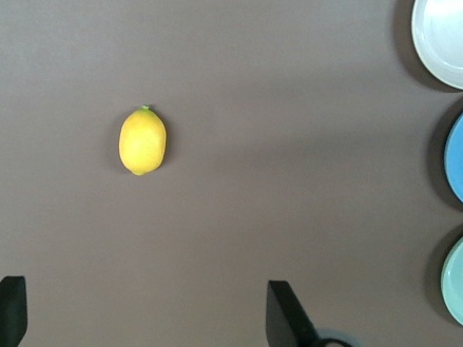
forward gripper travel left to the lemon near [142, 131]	37 cm
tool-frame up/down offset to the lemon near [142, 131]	up: 5 cm
